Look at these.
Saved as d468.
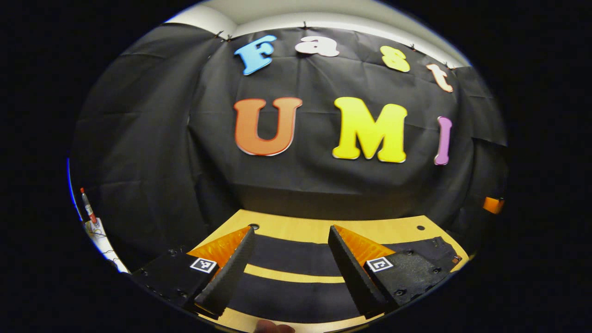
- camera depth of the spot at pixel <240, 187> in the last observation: 71.3cm
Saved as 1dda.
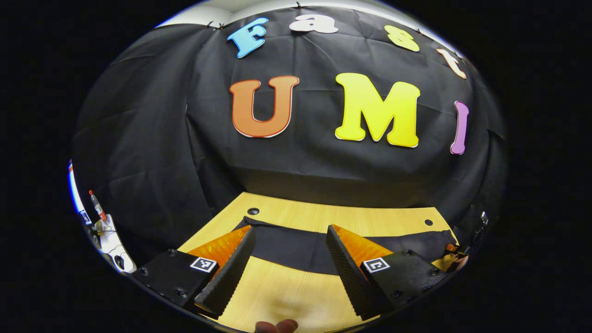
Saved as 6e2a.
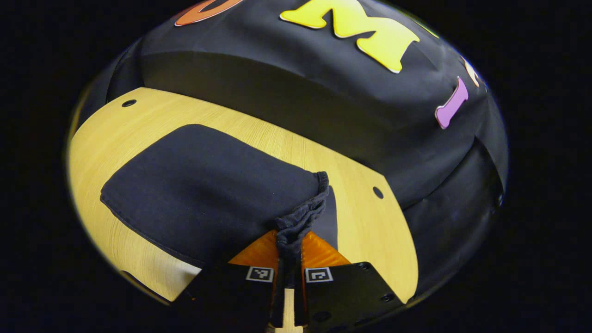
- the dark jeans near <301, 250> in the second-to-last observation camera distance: 43.4cm
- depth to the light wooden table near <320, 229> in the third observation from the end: 56.7cm
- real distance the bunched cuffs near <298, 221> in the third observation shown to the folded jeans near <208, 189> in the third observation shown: 10.8cm
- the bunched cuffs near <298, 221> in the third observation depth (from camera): 15.3cm
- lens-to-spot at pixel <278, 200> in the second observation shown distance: 75.8cm
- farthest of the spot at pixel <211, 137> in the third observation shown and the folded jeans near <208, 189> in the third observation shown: The spot at pixel <211, 137> in the third observation shown
